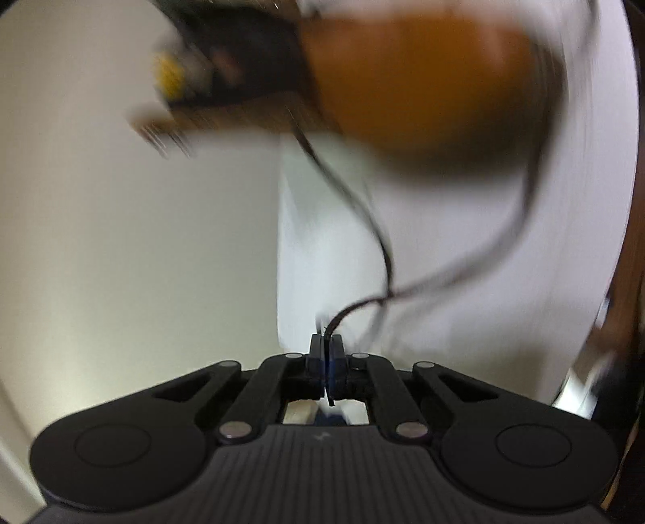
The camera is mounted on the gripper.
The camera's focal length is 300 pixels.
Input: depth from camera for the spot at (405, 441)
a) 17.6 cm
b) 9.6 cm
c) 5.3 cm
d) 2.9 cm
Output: c)
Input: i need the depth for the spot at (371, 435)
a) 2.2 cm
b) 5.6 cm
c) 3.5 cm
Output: b)
